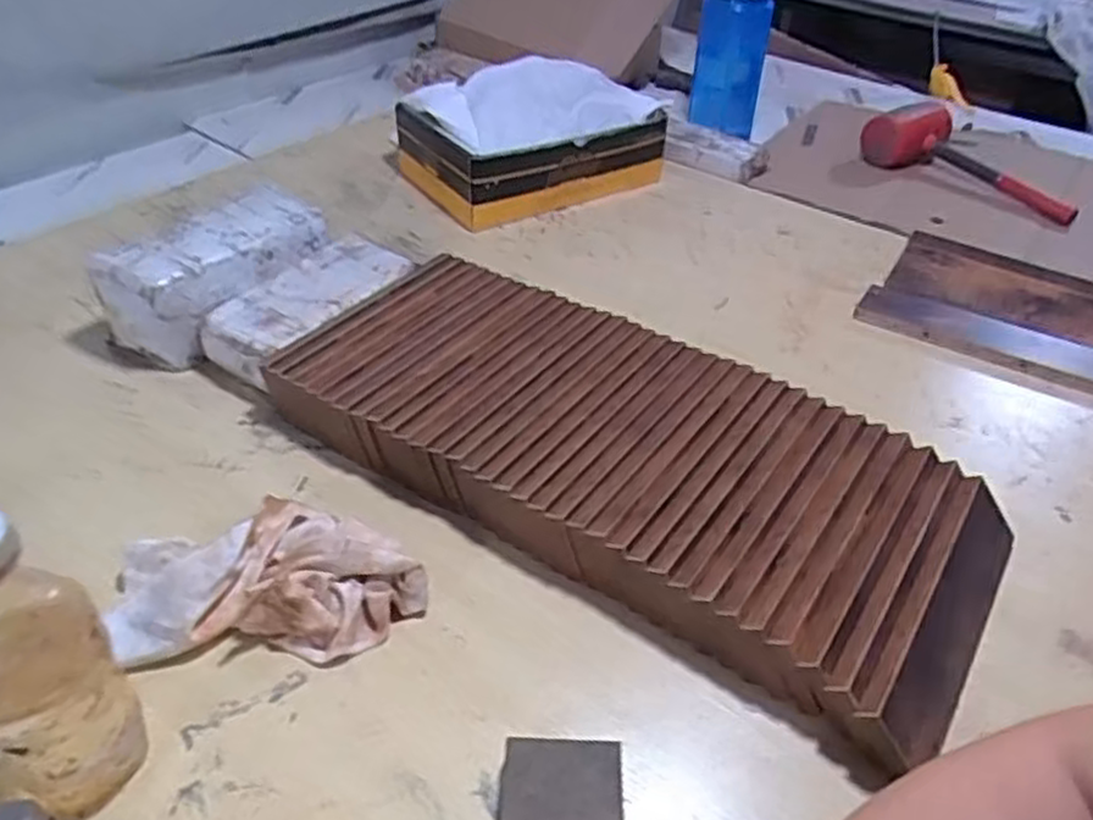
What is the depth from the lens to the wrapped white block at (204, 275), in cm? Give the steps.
Opposite edges: (108, 323), (326, 234)
True span across the line of sight ≈ 23.8 cm
Span in the image = √((326 − 108)² + (323 − 234)²) = 235 px
Focal length ≈ 840 px
Distance from the camera = focal length × true span / span in the image = 840 × 23.8 / 235 = 85.1 cm
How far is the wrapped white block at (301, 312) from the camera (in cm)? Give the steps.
Opposite edges: (220, 368), (373, 242)
True span across the line of sight ≈ 19.7 cm
Span in the image = √((373 − 220)² + (368 − 242)²) = 198 px
Distance from the camera = focal length × true span / span in the image = 840 × 19.7 / 198 = 83.6 cm
